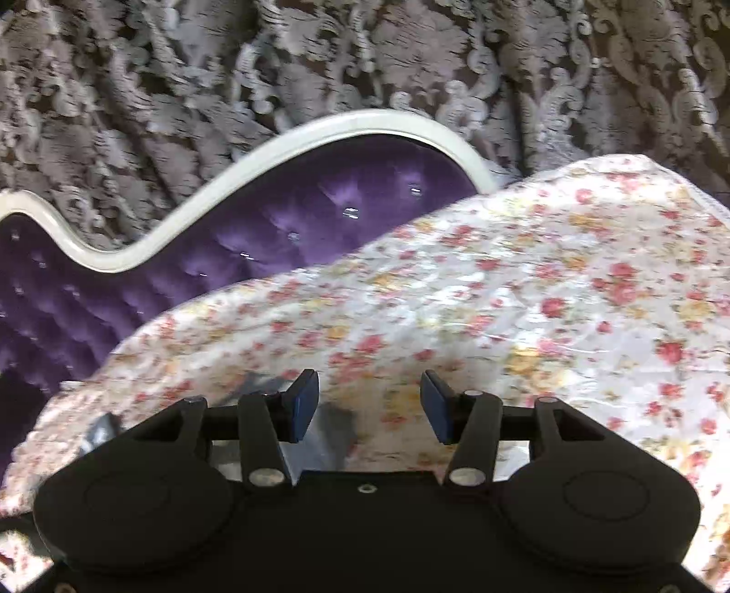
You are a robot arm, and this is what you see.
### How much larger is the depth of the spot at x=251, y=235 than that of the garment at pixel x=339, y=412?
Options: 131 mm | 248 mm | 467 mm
248 mm

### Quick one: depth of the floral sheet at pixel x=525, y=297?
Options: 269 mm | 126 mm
269 mm

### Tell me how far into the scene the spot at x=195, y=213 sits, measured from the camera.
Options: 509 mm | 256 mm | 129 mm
509 mm

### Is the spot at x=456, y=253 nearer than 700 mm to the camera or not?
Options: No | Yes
Yes

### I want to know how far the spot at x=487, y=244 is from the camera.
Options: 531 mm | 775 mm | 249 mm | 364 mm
364 mm

